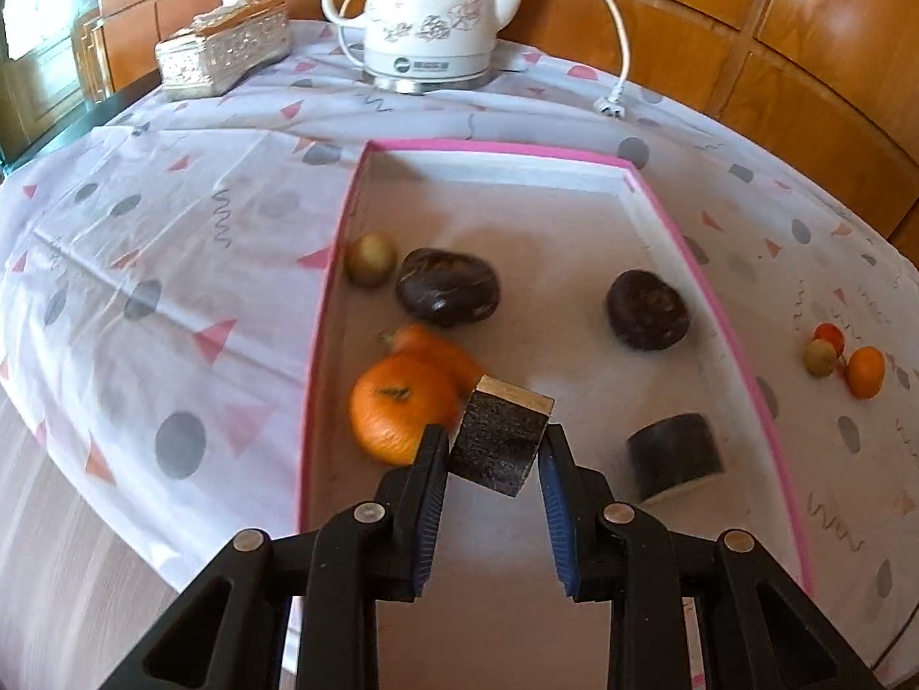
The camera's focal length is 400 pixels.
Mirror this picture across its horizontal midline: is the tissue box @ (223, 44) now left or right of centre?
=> Left
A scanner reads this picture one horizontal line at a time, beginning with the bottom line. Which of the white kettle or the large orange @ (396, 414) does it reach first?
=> The large orange
